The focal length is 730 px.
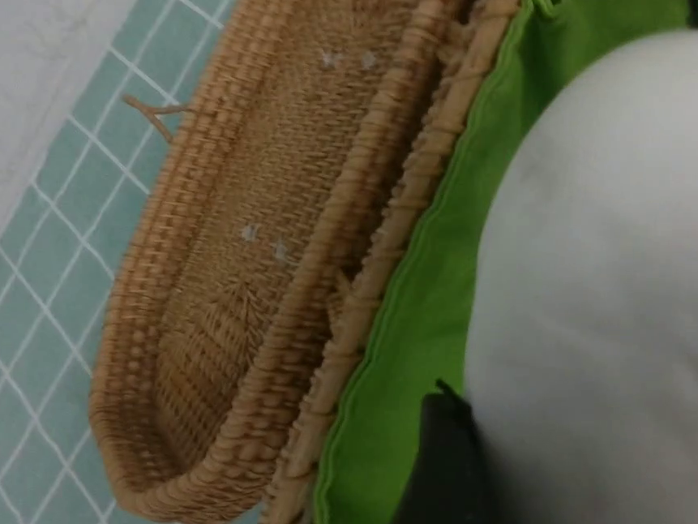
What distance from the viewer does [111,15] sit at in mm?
460

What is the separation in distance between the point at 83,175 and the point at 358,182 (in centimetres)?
29.7

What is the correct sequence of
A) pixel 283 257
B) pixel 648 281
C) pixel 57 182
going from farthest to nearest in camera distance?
pixel 57 182 > pixel 283 257 > pixel 648 281

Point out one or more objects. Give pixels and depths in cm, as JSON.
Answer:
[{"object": "radish", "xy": [668, 291], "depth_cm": 8.5}]

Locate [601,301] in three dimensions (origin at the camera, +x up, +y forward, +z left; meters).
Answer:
(-0.005, 0.089, -0.031)

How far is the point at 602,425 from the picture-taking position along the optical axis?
9.0 cm

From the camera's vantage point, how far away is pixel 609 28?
0.668 feet

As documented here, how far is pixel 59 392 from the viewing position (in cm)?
43.1

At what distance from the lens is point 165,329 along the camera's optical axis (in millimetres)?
370

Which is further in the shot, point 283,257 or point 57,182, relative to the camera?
point 57,182

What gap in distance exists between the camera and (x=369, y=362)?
0.614 feet

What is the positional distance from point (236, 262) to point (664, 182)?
0.29 meters

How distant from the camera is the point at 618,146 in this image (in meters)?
0.09

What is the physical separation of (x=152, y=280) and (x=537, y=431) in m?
0.31

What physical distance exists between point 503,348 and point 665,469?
25 millimetres

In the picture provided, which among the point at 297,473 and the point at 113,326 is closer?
the point at 297,473

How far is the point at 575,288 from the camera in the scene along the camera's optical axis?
3.59 inches

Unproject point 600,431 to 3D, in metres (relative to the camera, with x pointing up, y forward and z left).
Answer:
(-0.021, 0.091, -0.031)
